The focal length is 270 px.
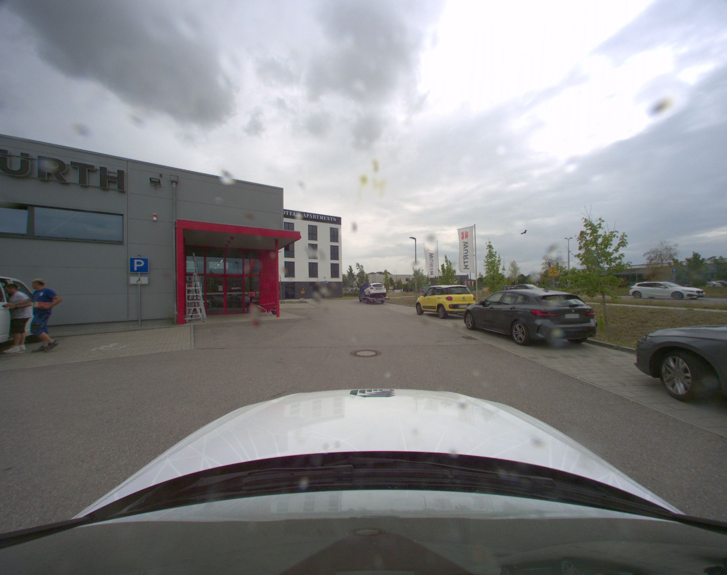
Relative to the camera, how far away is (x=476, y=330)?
952cm

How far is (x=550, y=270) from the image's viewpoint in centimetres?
4046

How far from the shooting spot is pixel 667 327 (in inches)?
158

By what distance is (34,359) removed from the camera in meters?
6.21

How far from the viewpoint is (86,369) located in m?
5.25

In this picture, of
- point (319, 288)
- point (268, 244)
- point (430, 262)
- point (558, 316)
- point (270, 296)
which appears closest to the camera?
point (558, 316)

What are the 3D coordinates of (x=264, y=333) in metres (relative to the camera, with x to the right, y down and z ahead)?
(-3.44, 1.56, 8.95)

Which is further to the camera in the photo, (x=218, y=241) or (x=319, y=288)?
(x=319, y=288)

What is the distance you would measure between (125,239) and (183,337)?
18.5ft

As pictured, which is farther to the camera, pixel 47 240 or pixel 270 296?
pixel 270 296

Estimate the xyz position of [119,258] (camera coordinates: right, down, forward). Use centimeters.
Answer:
(-988, -108, 1079)

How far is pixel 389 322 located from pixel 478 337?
14.0 ft

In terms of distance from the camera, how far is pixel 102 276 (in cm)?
1049

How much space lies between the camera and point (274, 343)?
7467 mm

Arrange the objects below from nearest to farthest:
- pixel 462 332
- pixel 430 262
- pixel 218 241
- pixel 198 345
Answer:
1. pixel 198 345
2. pixel 462 332
3. pixel 218 241
4. pixel 430 262

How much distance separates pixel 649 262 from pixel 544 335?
42.5 meters

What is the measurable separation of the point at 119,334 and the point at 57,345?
2.56 m

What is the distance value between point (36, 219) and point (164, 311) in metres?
4.95

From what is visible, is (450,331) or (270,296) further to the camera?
(270,296)

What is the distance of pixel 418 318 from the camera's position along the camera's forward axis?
13359 mm

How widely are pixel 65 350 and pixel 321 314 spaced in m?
9.95

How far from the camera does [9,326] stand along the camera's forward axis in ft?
21.3

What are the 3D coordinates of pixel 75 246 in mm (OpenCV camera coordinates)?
(-10918, -1431, 10111)
